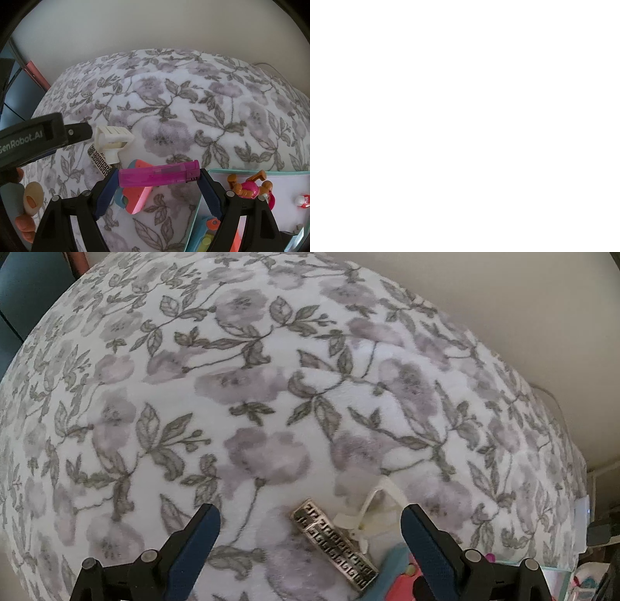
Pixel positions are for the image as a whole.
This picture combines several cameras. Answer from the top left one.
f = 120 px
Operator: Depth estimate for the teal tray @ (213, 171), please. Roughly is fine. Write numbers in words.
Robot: Twelve centimetres.
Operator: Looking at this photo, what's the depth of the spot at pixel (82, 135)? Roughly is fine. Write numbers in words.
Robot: Ten centimetres.
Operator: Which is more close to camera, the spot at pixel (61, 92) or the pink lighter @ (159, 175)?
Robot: The pink lighter @ (159, 175).
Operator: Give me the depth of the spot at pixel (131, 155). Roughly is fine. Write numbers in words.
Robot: Eighteen centimetres.
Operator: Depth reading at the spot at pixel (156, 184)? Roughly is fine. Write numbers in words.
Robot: Eleven centimetres.
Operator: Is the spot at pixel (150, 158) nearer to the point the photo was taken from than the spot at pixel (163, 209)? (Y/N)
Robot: N.
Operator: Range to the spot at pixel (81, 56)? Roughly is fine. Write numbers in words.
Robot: Forty-four centimetres.
